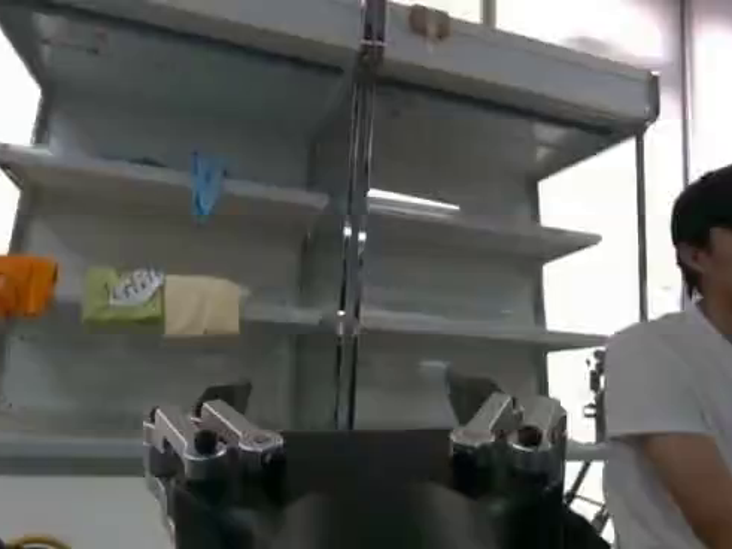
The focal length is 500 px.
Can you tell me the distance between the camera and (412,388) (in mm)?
1782

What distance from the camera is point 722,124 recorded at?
272.3cm

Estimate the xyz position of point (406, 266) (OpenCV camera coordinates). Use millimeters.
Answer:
(148, -30, 1877)

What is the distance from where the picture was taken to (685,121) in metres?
2.628

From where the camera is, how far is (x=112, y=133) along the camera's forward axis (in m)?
1.629

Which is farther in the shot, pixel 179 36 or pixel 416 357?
pixel 416 357

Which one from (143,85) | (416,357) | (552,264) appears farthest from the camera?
(552,264)

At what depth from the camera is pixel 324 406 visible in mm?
1314

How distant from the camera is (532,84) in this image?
150.3 cm

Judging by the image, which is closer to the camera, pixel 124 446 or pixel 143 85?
pixel 124 446

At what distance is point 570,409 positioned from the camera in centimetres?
197.5

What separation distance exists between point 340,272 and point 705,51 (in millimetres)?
2672

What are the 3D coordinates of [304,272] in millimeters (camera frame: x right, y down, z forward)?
(-208, -7, 1652)

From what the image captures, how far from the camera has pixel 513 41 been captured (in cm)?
148.8

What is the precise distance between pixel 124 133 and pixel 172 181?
1.666 ft

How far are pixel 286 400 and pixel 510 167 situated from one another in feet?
3.761

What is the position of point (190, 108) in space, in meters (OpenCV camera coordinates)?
(-0.605, -0.569, 1.669)

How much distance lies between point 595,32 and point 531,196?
124.3cm

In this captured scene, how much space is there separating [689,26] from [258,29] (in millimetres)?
2577

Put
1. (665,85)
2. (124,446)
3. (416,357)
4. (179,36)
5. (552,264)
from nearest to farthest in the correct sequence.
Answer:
(124,446)
(179,36)
(416,357)
(552,264)
(665,85)

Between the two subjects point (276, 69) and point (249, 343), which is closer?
point (276, 69)

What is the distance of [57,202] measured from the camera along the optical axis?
1.513 metres

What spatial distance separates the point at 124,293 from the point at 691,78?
2951 millimetres
